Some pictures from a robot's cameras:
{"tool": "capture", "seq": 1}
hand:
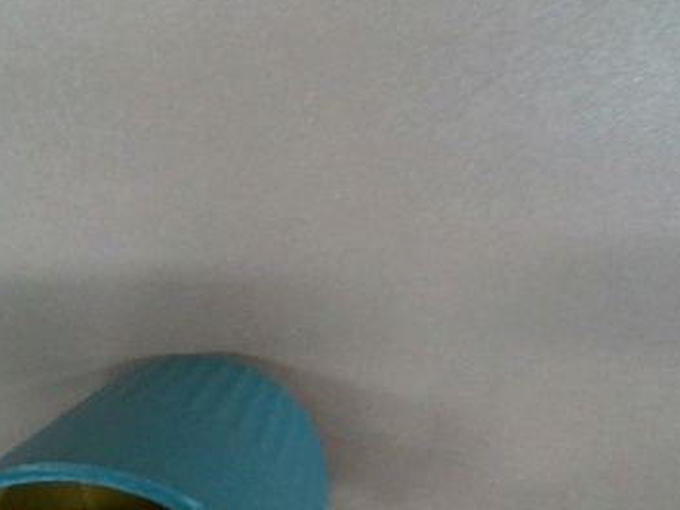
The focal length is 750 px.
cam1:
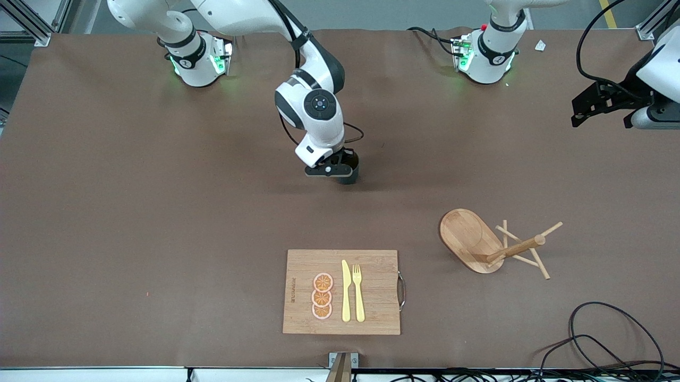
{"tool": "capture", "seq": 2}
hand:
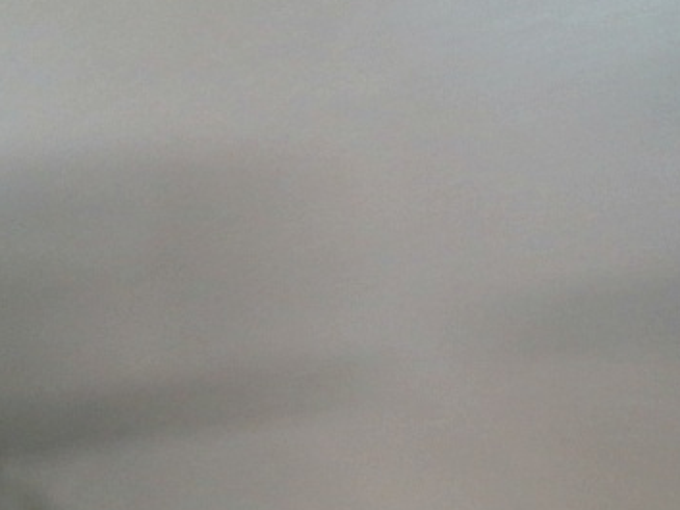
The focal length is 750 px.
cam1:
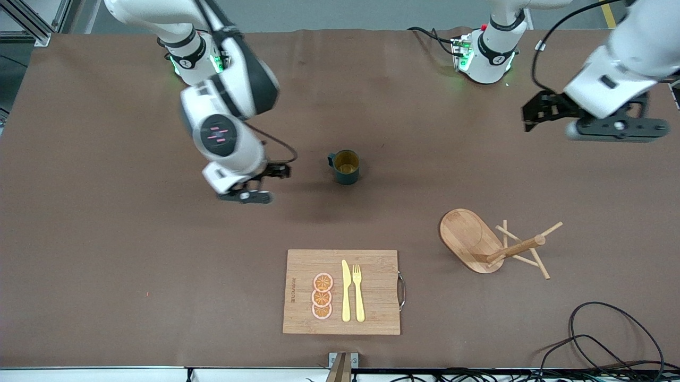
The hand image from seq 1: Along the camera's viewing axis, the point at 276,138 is 0.21 m out.
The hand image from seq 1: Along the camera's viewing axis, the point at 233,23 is 0.21 m out.
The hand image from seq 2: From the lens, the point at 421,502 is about 0.38 m away.
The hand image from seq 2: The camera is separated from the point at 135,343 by 0.35 m.
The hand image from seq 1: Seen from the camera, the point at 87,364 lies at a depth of 0.22 m.
